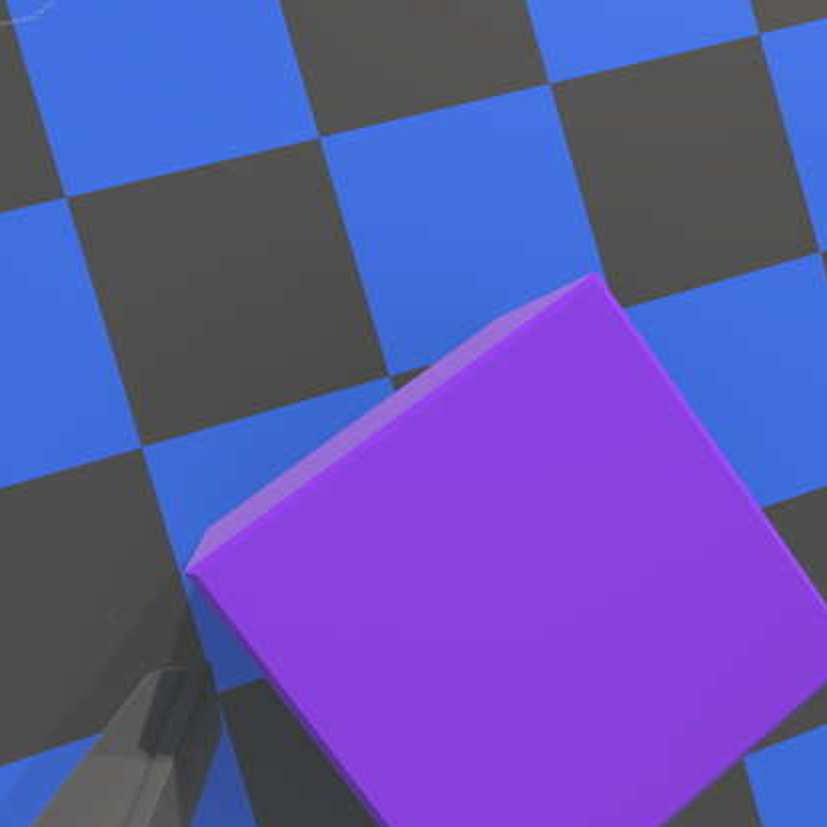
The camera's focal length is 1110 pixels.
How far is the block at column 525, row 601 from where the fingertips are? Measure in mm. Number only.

19

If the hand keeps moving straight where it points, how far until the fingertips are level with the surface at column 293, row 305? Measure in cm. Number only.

4.9

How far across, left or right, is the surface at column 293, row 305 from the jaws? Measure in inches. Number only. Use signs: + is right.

-1.4

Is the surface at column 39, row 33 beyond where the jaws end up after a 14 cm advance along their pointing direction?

No.

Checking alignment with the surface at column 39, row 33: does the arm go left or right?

left

